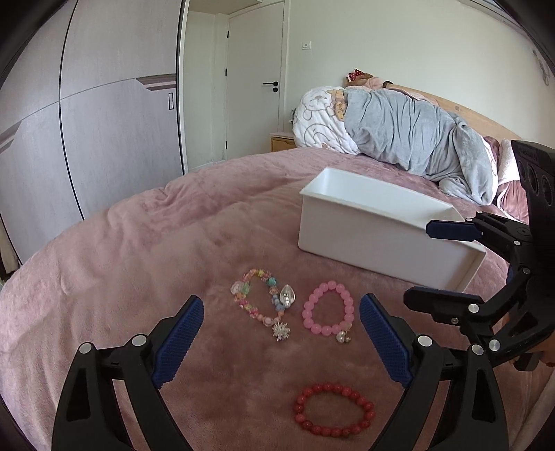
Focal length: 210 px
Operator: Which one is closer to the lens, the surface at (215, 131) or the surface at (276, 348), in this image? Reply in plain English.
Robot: the surface at (276, 348)
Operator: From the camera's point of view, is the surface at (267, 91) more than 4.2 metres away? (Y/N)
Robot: N
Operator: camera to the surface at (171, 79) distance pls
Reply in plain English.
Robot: About 1.103 metres.
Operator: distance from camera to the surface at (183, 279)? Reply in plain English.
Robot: Around 0.257 metres.
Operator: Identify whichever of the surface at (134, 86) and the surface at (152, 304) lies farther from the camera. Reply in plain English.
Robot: It would be the surface at (134, 86).
